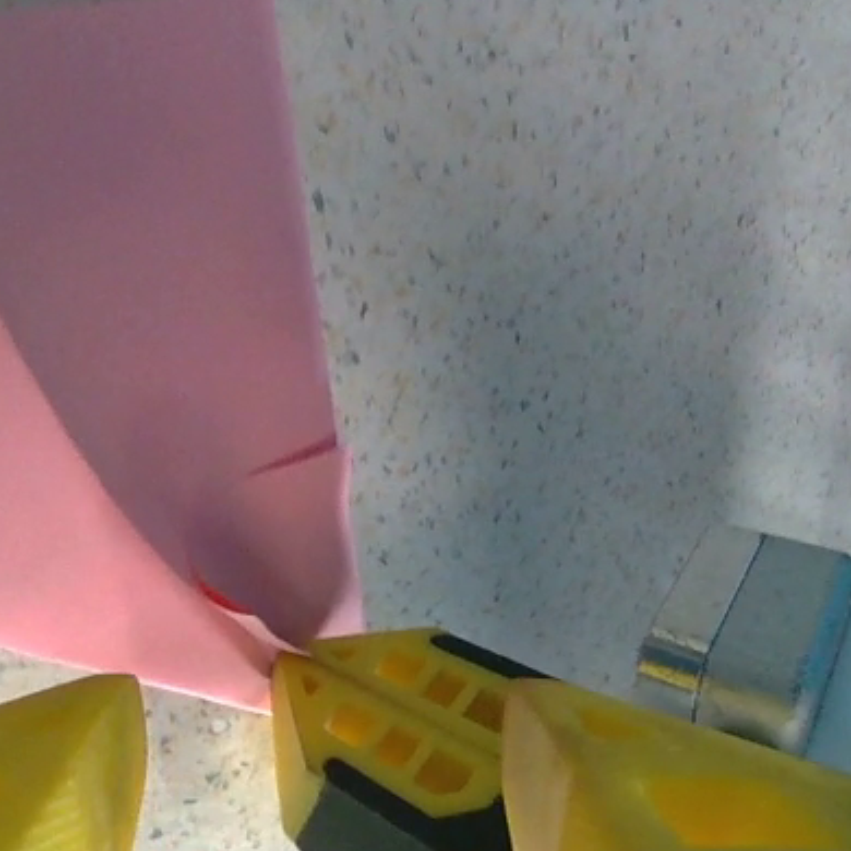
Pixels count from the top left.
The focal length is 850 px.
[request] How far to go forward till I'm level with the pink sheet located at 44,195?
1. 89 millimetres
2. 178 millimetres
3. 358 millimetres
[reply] 1. 89 millimetres
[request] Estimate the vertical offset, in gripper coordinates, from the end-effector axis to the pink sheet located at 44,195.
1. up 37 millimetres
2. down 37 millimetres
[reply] 1. up 37 millimetres
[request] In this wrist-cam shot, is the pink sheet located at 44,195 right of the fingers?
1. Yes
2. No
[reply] 2. No
